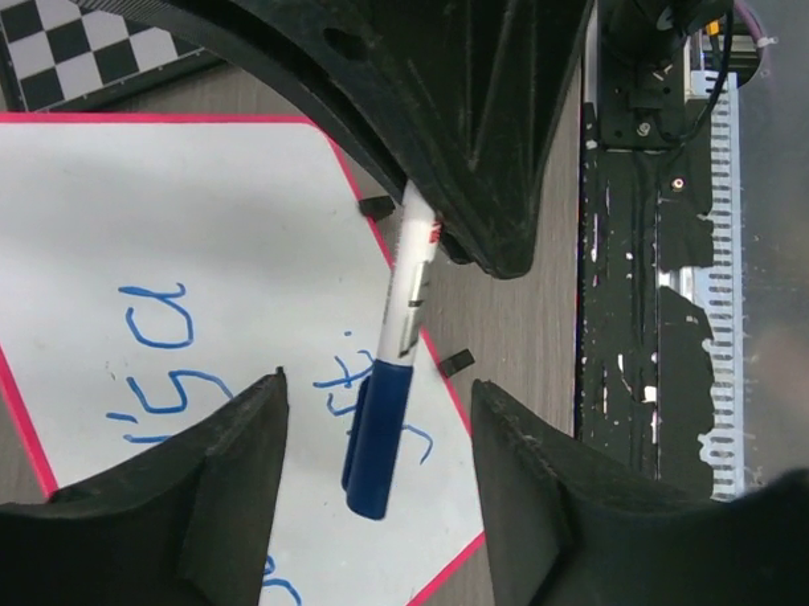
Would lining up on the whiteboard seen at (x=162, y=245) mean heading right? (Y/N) N.
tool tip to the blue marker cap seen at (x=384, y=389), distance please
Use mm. 3 mm.
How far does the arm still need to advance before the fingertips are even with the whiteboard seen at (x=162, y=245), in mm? 166 mm.
